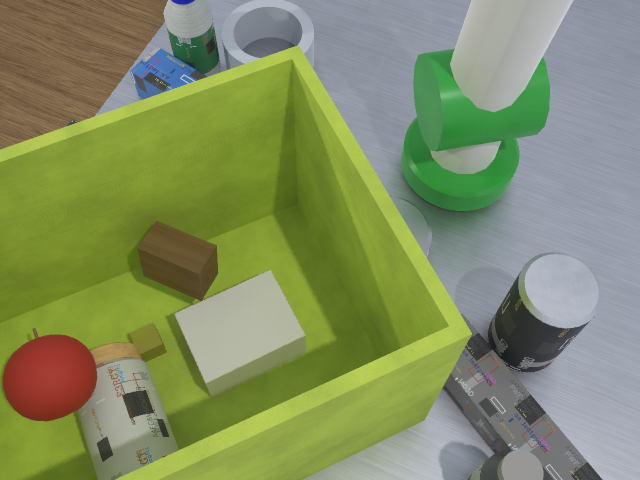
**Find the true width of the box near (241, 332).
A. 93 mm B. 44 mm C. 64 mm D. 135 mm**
A

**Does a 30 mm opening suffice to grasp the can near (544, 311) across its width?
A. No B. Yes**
A

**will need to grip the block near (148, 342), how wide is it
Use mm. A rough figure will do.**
22 mm

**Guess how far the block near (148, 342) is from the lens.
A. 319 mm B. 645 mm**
B

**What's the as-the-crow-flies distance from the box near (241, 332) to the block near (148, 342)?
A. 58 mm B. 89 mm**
B

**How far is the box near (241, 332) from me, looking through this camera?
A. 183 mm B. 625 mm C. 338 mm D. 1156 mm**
B

